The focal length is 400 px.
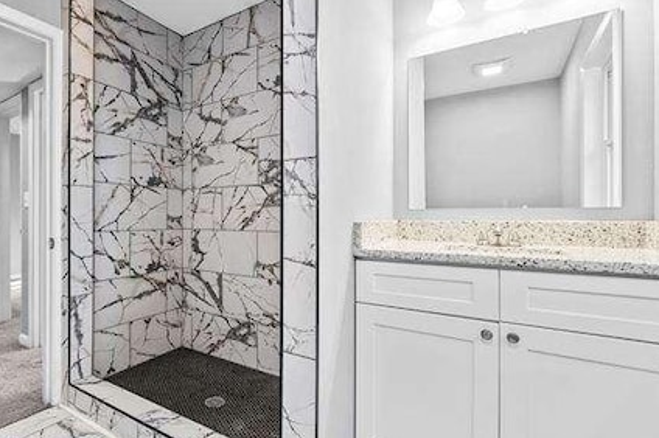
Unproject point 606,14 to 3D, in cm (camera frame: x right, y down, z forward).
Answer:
(112, -85, 185)

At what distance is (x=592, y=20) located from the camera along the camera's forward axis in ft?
6.15

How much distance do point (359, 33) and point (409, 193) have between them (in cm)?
84

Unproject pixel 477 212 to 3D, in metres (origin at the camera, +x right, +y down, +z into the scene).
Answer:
(0.69, -0.03, 2.06)

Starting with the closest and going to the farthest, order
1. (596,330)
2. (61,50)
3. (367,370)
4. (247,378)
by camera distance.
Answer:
(596,330) → (367,370) → (61,50) → (247,378)

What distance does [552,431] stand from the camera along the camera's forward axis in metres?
1.33

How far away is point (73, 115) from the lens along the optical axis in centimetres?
196

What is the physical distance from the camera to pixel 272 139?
8.35 ft

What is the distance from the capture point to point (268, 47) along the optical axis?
257 centimetres

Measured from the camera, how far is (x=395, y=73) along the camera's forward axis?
2190mm

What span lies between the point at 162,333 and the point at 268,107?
174 centimetres

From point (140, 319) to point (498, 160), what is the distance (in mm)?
2313

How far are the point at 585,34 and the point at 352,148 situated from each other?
1160 millimetres

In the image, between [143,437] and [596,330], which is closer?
[596,330]

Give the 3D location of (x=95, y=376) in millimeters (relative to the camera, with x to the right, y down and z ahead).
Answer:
(-1358, 912, 2100)

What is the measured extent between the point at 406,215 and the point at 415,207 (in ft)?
0.20

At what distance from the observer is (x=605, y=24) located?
6.08ft

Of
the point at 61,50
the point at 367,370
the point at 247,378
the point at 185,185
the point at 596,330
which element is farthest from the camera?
the point at 185,185

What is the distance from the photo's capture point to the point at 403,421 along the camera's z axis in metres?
1.51

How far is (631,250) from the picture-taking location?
1645 millimetres

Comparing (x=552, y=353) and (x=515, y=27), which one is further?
(x=515, y=27)

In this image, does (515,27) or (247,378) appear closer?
(515,27)

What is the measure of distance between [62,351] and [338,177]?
178 centimetres
